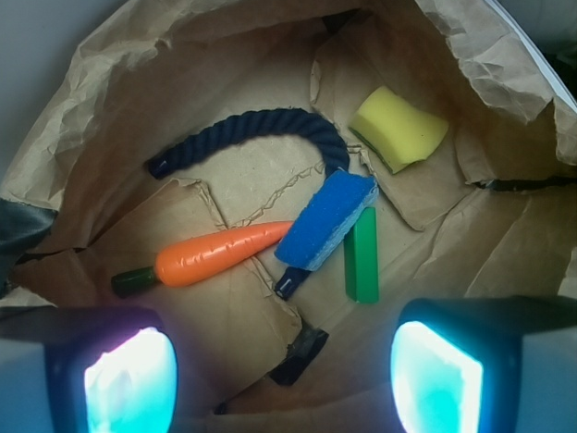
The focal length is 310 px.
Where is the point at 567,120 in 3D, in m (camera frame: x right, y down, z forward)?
(0.113, -0.039, 0.116)

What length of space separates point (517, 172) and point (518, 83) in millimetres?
70

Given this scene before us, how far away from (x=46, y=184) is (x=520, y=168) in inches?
9.25

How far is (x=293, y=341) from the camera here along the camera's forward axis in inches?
8.32

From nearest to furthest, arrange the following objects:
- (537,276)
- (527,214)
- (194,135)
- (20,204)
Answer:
(20,204), (537,276), (527,214), (194,135)

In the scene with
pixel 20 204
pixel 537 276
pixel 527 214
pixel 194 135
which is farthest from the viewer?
pixel 194 135

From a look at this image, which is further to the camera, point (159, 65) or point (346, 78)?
point (346, 78)

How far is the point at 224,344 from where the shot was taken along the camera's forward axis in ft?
0.696

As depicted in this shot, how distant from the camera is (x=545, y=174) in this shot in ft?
0.496

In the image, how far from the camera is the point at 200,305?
212 mm

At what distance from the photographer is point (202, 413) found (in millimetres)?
209

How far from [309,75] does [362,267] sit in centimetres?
13.9

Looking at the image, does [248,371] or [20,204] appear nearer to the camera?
[20,204]

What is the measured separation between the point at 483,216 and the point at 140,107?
226 millimetres

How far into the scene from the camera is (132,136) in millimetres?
187

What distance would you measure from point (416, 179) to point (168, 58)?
179 mm

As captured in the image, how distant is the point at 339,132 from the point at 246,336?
159 millimetres

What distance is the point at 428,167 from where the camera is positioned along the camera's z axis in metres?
0.221

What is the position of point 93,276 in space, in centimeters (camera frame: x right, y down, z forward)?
(-13.5, 4.1, 20.0)

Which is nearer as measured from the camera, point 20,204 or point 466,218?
point 20,204

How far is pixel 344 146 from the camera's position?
212 millimetres

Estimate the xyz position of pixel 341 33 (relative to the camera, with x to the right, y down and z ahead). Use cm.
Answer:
(3.8, -12.9, 21.3)

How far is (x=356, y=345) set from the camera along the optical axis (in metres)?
0.207
